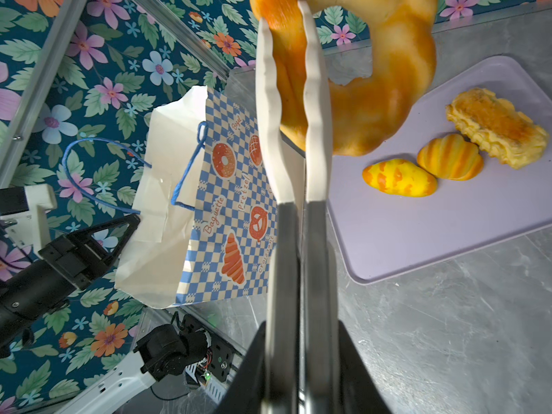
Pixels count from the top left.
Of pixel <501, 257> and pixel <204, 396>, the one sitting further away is pixel <204, 396>.
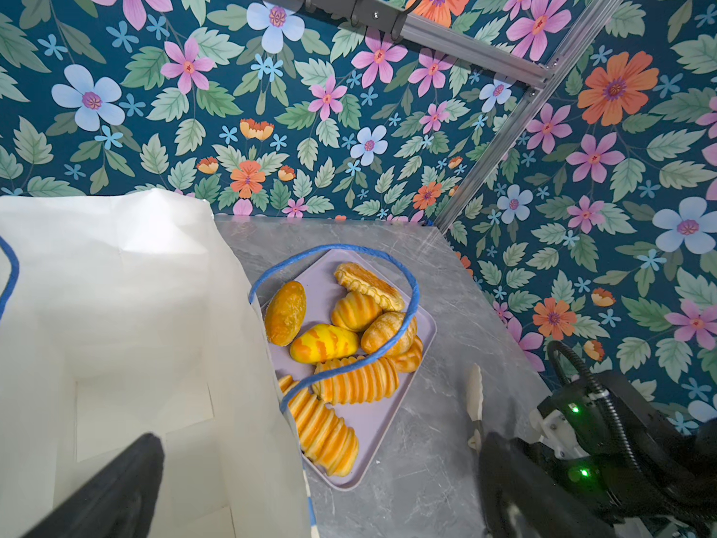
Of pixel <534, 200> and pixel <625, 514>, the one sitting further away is pixel <534, 200>.
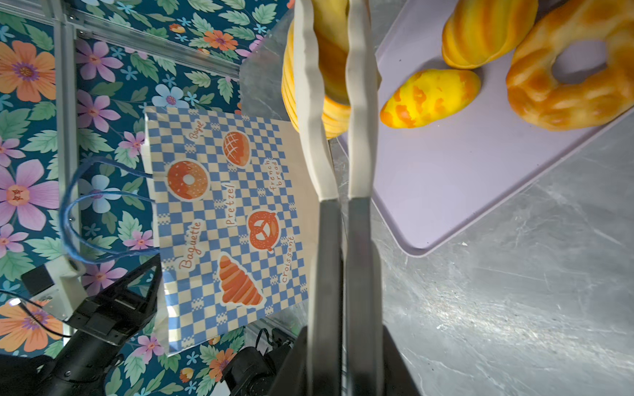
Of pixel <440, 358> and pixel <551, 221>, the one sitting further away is pixel <440, 358>.
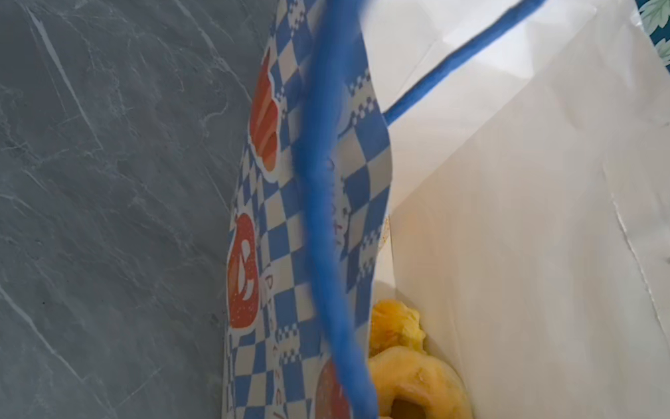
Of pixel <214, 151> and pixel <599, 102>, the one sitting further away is pixel <214, 151>.
